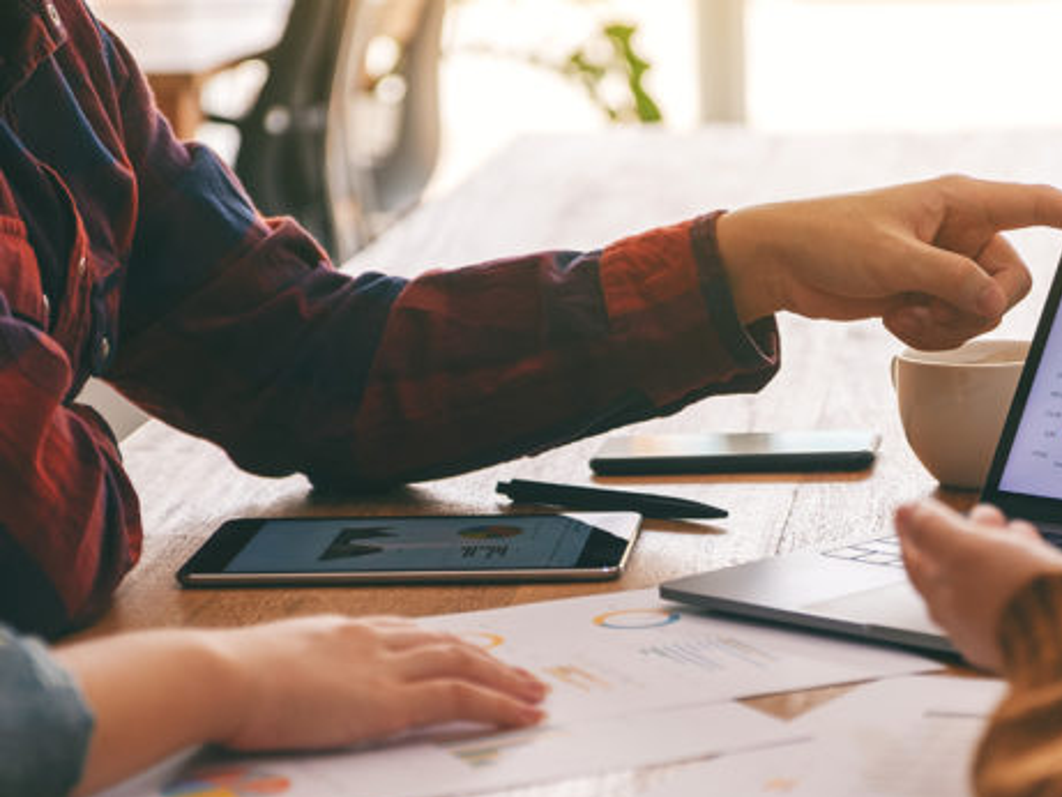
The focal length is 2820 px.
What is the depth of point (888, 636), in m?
0.907
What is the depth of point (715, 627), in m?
0.934
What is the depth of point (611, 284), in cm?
111.4
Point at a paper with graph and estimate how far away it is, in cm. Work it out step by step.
Pixel: (662, 655)
Edges: (422, 623), (938, 664)
Size in the image = √((938 − 422)² + (664 − 623)²) = 518 px
Real size ≈ 16.7 cm
Distance = focal length × real size / size in the image = 2820 × 16.7 / 518 = 90.9 cm
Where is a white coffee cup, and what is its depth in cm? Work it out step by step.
Pixel: (957, 404)
Edges: (936, 477), (975, 339)
Size in the image = √((975 − 936)² + (477 − 339)²) = 143 px
Real size ≈ 5.6 cm
Distance = focal length × real size / size in the image = 2820 × 5.6 / 143 = 110.4 cm
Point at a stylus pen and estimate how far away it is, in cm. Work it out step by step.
Pixel: (607, 501)
Edges: (498, 489), (726, 512)
Size in the image = √((726 − 498)² + (512 − 489)²) = 229 px
Real size ≈ 9.0 cm
Distance = focal length × real size / size in the image = 2820 × 9.0 / 229 = 110.8 cm
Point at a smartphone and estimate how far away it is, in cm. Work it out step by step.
Pixel: (415, 549)
Edges: (185, 563), (632, 544)
Size in the image = √((632 − 185)² + (563 − 544)²) = 447 px
Real size ≈ 16.3 cm
Distance = focal length × real size / size in the image = 2820 × 16.3 / 447 = 102.8 cm
